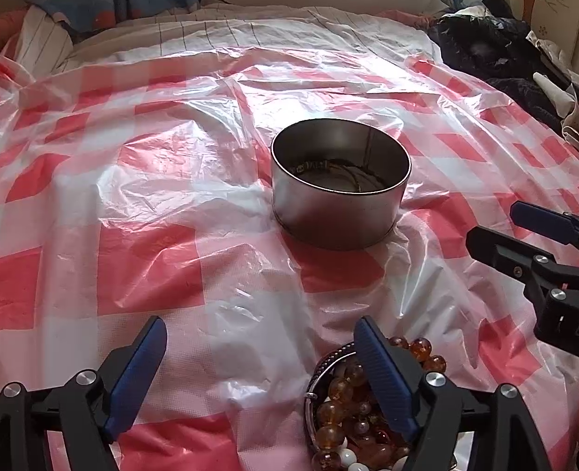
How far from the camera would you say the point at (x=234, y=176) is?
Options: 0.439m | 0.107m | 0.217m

0.217m

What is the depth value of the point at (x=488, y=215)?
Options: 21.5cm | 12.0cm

21.5cm

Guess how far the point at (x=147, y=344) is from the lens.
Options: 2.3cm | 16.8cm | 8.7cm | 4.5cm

8.7cm

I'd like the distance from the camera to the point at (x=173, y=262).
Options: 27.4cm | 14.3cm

14.3cm

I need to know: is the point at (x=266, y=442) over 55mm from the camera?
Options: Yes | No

Yes

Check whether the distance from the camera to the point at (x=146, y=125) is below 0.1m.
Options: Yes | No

No

